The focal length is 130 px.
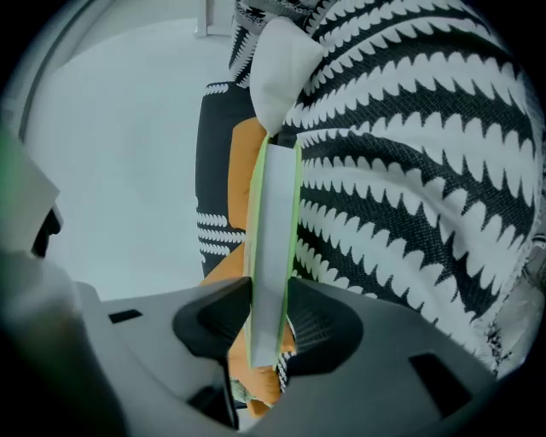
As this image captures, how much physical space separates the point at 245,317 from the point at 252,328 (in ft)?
0.085

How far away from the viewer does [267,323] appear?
0.097 meters

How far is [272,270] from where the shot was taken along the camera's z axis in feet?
0.337

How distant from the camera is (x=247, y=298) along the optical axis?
0.310 feet

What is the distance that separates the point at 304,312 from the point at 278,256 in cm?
4.8

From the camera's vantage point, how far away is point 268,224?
4.19 inches

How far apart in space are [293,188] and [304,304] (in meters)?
0.092

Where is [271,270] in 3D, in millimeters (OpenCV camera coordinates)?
(0, 45, 103)

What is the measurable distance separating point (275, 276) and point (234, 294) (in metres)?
0.039

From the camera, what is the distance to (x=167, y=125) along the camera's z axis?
1.362 ft

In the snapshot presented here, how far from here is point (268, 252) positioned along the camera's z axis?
0.105 meters

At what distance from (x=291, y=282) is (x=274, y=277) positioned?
0.048 feet

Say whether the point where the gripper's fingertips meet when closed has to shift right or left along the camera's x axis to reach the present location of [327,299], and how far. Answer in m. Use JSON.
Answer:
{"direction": "right", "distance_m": 0.038}

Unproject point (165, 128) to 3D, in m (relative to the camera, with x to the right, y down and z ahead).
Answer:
(-0.480, -0.396, 0.416)

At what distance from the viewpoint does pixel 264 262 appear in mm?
103

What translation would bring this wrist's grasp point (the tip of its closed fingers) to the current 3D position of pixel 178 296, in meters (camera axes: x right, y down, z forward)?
(-0.040, -0.012, -0.056)

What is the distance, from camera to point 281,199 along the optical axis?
0.108 metres

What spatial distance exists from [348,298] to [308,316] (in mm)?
34

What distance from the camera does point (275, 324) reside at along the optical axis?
0.320 feet

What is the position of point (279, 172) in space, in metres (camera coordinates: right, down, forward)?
(0.006, -0.037, 0.109)
